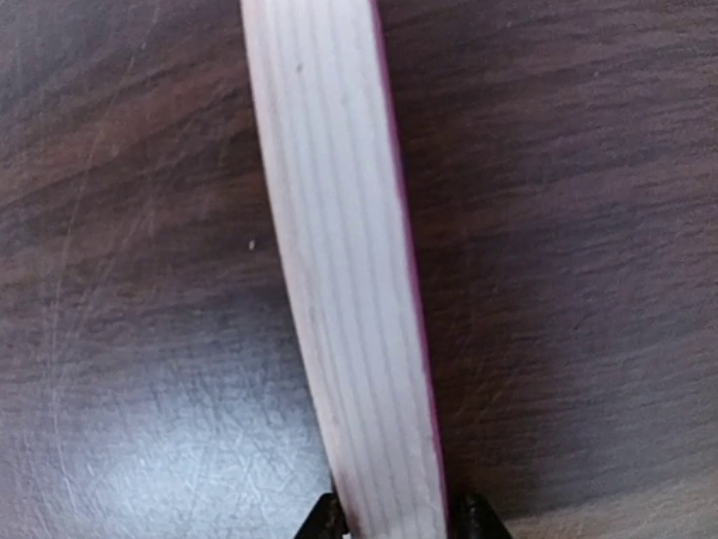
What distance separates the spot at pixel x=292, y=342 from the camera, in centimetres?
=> 8.7 centimetres
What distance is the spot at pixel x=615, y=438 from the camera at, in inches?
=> 3.3 inches
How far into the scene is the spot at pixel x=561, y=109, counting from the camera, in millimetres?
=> 71 millimetres
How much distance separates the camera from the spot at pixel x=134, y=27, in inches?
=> 3.0 inches
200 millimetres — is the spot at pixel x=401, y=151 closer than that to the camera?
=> Yes
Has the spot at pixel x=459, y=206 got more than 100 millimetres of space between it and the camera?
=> No
